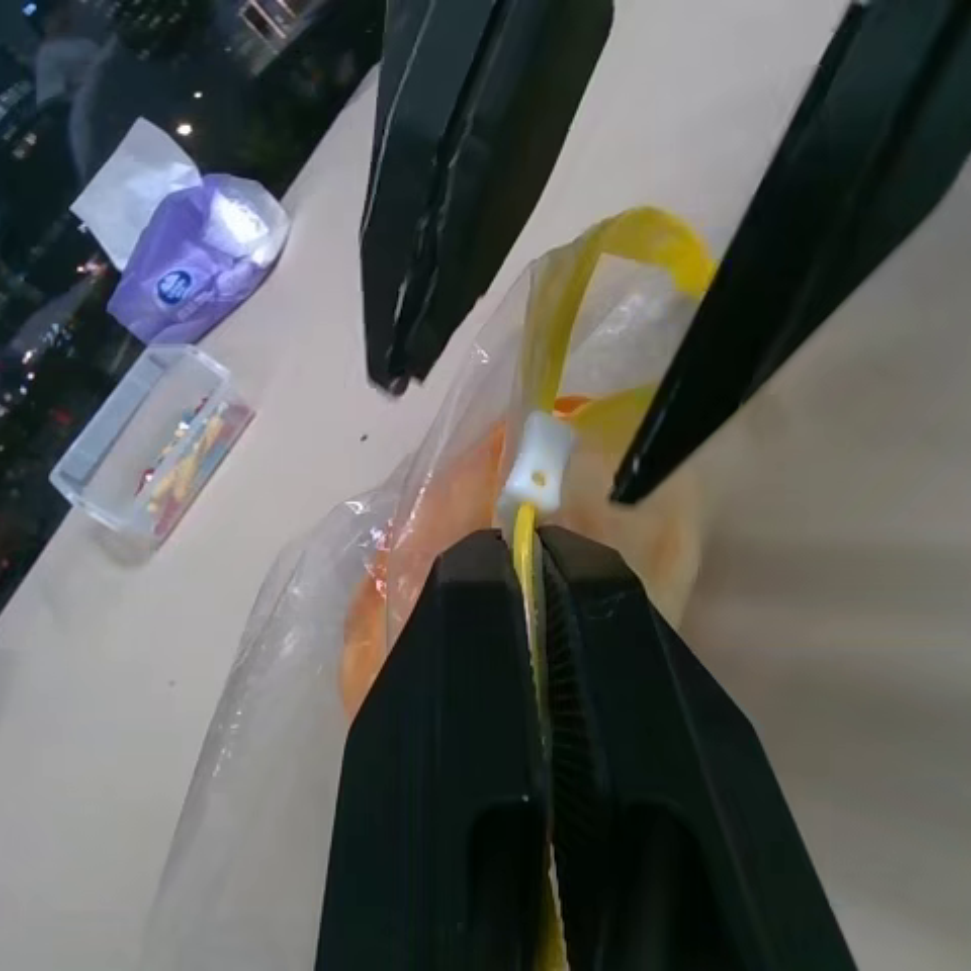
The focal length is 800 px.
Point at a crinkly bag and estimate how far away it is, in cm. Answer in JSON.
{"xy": [213, 237], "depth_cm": 53.5}
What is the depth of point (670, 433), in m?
0.084
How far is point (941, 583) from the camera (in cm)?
14.1
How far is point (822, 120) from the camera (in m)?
0.072
